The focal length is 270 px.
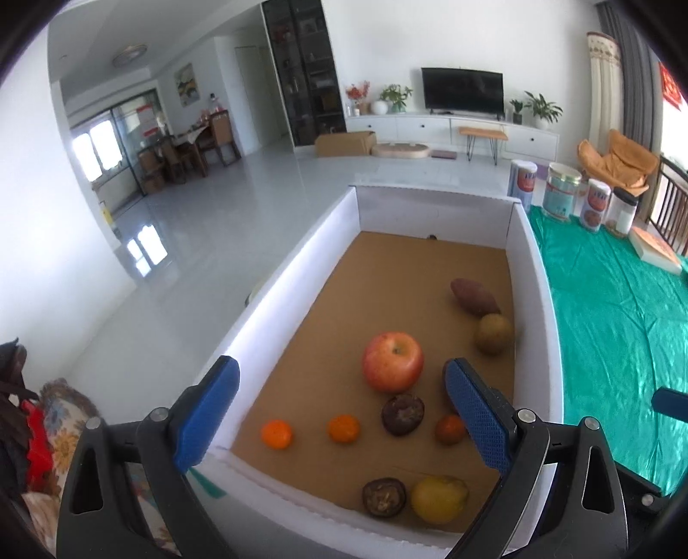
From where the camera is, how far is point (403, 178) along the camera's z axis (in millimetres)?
2050

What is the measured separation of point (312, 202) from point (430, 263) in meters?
1.76

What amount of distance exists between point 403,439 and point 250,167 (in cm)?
365.2

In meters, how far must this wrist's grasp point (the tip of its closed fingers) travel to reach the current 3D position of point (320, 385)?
0.19

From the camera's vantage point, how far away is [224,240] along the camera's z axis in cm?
187.2

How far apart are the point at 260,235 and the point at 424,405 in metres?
1.75

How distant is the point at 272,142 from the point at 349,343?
4.67 metres

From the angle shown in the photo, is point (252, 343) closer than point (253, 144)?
Yes

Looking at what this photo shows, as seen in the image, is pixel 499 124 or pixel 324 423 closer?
pixel 324 423

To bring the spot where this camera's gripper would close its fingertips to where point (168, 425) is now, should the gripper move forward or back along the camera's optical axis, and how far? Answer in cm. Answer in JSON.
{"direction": "back", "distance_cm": 7.2}

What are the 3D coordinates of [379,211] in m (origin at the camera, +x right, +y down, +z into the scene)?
(0.072, -0.134, 0.476)

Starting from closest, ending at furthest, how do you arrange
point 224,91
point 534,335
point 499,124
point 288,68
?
point 534,335
point 499,124
point 288,68
point 224,91

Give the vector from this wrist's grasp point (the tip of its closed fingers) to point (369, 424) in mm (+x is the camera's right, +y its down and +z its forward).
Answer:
(31, 115, 123)

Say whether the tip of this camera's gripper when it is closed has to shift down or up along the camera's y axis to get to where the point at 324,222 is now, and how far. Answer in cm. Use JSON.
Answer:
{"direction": "up", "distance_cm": 12.5}

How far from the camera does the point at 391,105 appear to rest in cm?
241.1

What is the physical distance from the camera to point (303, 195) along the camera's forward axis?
216.0cm

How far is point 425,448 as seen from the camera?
222 millimetres

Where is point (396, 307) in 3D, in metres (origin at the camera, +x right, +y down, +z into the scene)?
(0.079, 0.033, 0.368)

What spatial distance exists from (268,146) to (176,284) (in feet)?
10.77

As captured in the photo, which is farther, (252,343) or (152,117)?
(152,117)

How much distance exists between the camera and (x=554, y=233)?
17.12 inches

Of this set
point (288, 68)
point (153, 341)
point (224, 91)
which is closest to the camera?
point (153, 341)

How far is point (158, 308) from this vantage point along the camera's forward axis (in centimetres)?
145.3

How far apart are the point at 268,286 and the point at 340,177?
7.264 feet

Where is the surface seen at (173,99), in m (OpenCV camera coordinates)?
(-3.036, -3.379, 3.227)

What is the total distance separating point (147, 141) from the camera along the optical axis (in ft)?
11.21

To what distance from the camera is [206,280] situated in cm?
156.9
